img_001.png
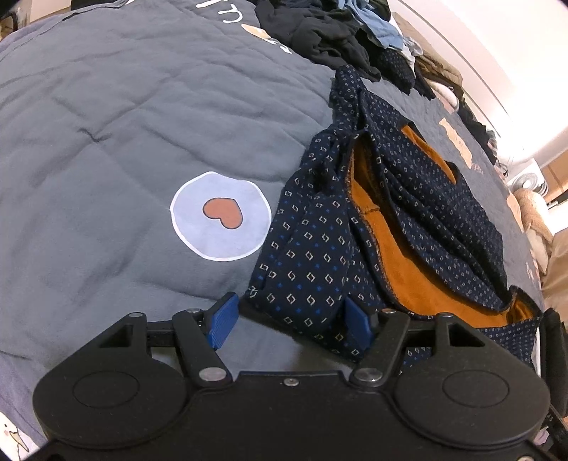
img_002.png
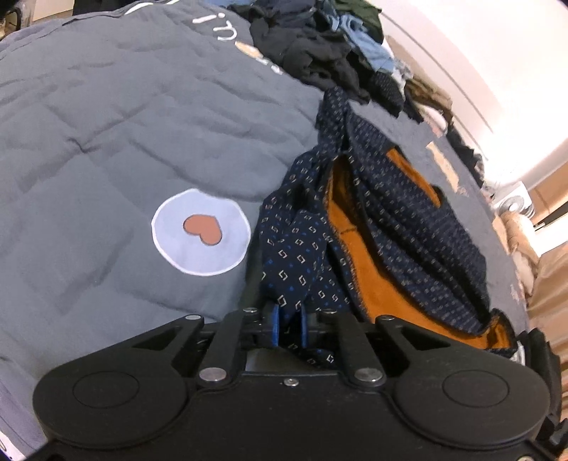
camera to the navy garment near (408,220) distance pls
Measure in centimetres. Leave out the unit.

29.6

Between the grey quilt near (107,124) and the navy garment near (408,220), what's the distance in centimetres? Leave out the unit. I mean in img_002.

32.6

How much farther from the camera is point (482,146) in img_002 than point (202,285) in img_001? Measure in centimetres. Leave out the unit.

135.4

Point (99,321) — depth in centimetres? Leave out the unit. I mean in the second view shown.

10.8

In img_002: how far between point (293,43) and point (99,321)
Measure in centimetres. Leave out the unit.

49.9

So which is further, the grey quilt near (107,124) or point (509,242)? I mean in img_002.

point (509,242)

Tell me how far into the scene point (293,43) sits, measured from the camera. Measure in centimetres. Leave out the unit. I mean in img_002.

39.3

